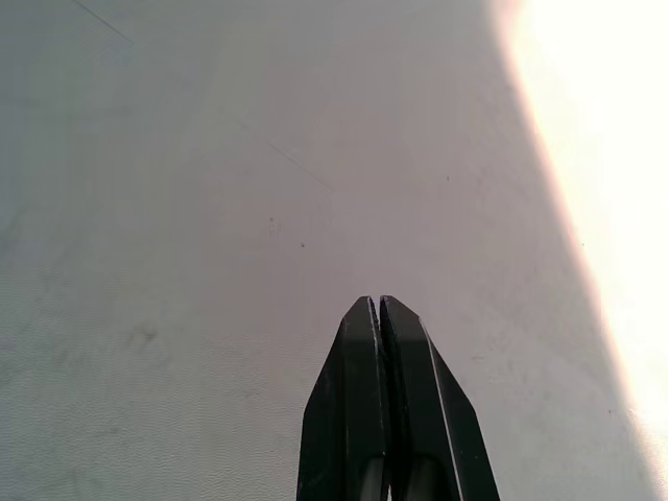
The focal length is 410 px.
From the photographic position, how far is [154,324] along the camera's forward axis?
146 millimetres

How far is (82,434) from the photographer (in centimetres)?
12.9

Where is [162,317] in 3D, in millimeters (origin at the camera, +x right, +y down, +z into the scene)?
(-60, 25, 148)

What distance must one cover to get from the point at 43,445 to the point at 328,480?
11.3 centimetres

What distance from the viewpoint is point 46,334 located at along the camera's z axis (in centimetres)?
13.6

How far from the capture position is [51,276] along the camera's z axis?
0.143m

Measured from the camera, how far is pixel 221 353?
14.6 centimetres

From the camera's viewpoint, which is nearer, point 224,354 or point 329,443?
point 329,443

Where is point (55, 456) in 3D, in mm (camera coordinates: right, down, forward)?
(-84, 64, 125)

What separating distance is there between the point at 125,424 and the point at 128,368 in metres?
0.018

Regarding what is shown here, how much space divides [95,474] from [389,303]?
0.109m

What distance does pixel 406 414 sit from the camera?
6.5cm

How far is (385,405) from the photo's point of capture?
0.068 metres

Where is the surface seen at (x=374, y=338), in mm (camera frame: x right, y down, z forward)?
(9, 17, 80)

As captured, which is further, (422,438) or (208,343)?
(208,343)

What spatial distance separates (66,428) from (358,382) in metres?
0.111

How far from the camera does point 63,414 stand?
0.129 meters

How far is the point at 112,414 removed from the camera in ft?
0.435

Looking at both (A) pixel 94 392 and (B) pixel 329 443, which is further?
(A) pixel 94 392

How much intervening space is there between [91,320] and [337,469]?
4.63 inches

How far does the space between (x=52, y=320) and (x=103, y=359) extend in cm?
2.2
